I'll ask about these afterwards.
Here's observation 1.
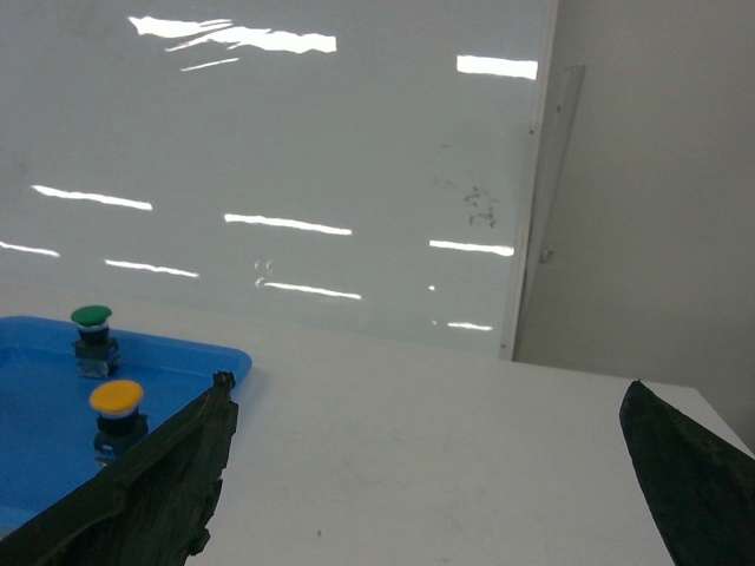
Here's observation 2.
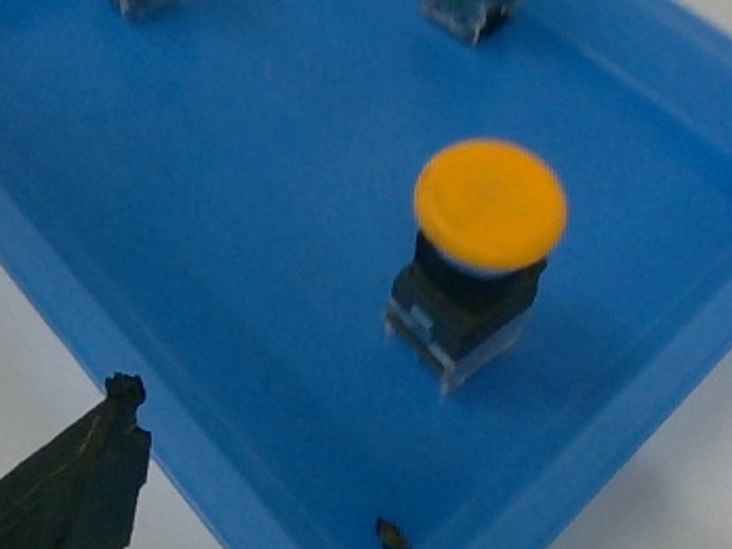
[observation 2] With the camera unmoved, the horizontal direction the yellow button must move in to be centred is left.
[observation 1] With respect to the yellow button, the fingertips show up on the right side of the frame.
